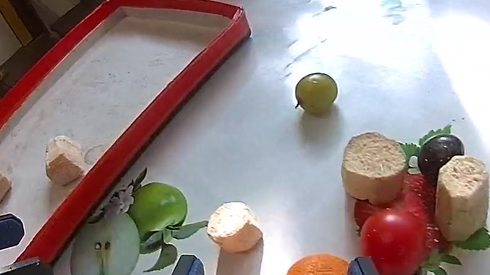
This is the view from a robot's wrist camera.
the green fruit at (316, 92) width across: 0.027 m
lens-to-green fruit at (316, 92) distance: 0.235 m
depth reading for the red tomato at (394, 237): 0.156 m
